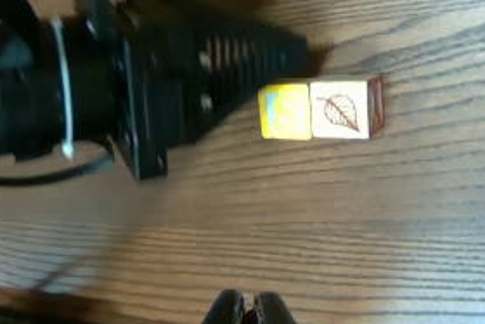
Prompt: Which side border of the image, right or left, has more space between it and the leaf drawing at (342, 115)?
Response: Left

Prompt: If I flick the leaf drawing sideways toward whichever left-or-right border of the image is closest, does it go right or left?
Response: Right

